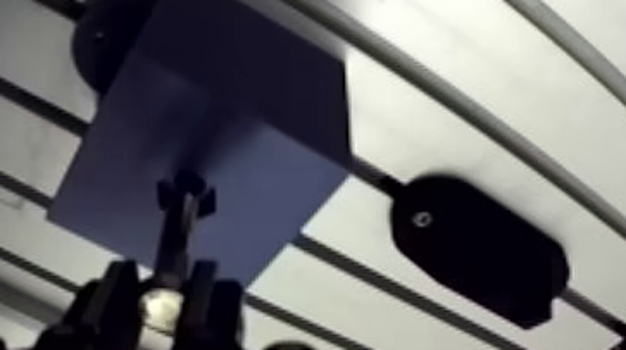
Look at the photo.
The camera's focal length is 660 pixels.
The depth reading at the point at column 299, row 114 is 0.20 m.
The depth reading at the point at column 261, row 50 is 0.22 m.
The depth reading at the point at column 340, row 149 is 0.20 m.
